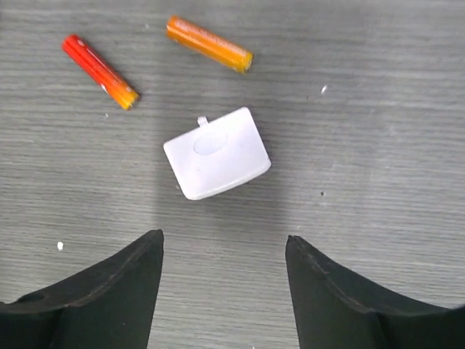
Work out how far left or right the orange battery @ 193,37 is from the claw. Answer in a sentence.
The lateral offset of the orange battery @ 193,37 from the gripper fingertips is 14 millimeters to the left.

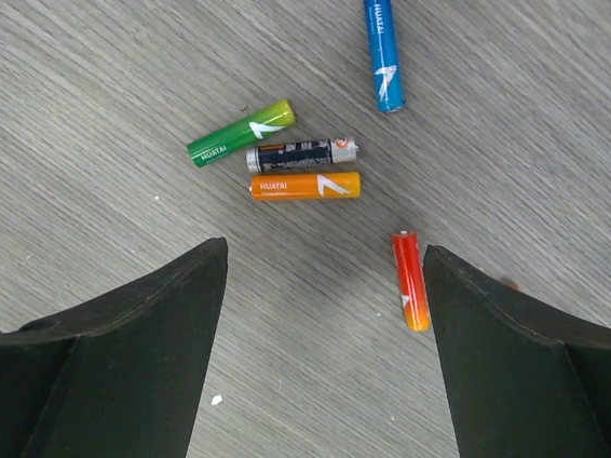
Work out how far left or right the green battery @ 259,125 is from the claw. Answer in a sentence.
The lateral offset of the green battery @ 259,125 from the gripper fingertips is 25 millimeters to the left.

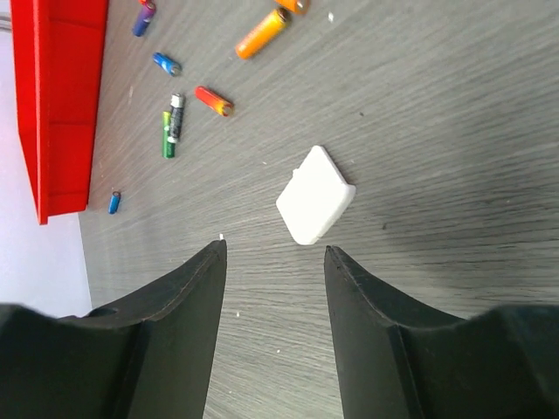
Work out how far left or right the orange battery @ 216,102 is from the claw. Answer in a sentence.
The lateral offset of the orange battery @ 216,102 from the gripper fingertips is 44 millimeters to the left.

